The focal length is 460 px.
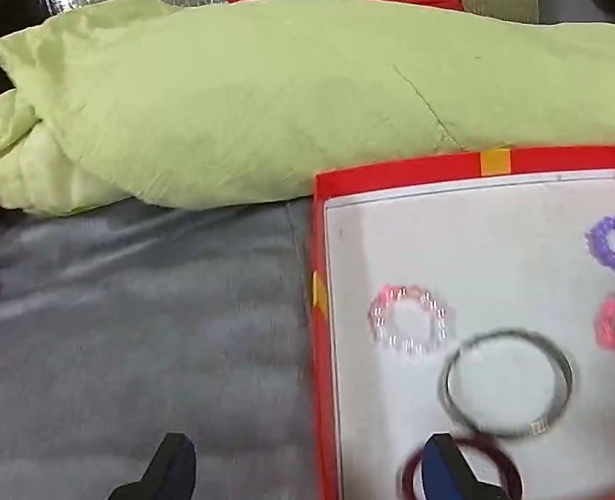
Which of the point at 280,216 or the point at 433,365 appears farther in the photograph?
the point at 280,216

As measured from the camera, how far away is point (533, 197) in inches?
12.40

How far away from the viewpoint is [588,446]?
0.529ft

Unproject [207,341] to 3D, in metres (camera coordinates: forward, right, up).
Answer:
(0.275, -0.062, -0.056)

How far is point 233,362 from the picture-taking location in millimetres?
256

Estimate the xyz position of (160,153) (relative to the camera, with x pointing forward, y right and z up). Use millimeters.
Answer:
(334, -111, 76)

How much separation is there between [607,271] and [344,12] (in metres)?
0.27

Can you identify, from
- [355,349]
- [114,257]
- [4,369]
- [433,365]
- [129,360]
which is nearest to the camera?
[433,365]

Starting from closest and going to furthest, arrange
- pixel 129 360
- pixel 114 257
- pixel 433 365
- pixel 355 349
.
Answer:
pixel 433 365 → pixel 355 349 → pixel 129 360 → pixel 114 257

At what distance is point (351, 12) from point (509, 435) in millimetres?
315

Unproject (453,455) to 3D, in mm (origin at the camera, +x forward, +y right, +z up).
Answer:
(99, 36, -48)

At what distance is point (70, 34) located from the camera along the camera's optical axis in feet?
1.29

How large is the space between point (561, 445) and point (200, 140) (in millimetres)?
303

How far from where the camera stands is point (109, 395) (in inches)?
10.09

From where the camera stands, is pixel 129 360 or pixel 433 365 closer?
pixel 433 365

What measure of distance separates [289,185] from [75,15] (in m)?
0.32

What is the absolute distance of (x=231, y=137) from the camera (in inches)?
13.06

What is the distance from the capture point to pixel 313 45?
31.6 cm

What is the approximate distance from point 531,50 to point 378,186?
6.73 inches

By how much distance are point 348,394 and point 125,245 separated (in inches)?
10.87

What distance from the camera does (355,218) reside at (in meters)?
0.33

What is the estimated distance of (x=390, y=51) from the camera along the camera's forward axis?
313 mm
